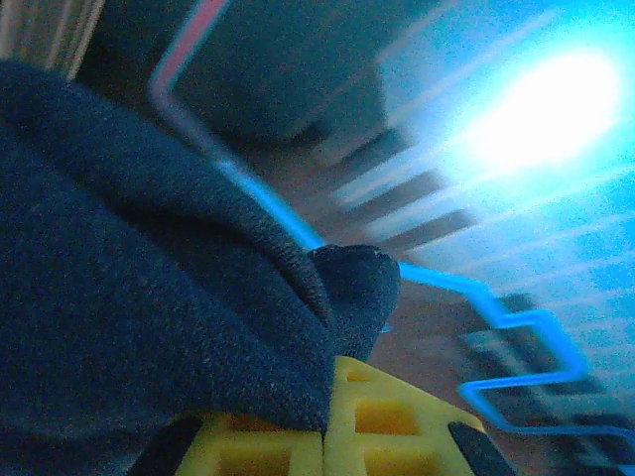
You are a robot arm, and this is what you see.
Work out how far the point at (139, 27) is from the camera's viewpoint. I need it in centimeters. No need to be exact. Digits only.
28
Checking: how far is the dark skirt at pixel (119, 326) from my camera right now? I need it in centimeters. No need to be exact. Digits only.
5
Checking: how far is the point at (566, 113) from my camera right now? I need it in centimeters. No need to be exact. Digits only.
23
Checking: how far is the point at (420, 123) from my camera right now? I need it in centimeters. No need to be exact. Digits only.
26
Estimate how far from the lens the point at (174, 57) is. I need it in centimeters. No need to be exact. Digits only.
29
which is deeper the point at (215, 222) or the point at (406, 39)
point at (406, 39)
